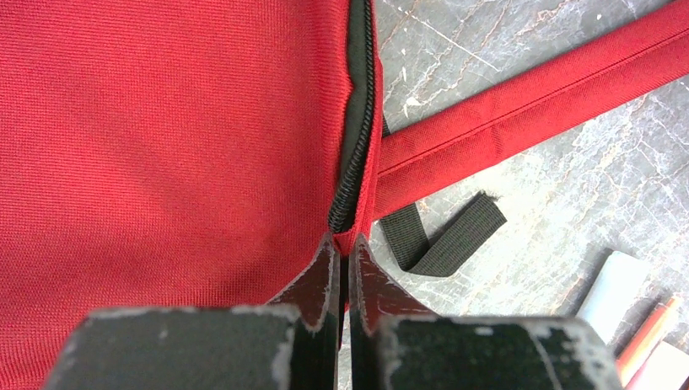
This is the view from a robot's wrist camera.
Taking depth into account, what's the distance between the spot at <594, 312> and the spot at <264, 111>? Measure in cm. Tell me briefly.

Close to 23.7 centimetres.

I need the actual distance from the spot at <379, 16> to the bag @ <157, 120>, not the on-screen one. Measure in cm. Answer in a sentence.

My estimate is 13.7 centimetres.

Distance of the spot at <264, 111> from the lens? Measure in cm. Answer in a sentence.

The camera is 18.2 centimetres from the spot at <264, 111>.

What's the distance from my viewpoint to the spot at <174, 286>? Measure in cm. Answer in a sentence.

That's 18.4 centimetres.

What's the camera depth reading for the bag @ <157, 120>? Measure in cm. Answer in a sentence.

The depth is 18.0 centimetres.

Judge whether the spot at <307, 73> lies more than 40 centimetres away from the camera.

No.

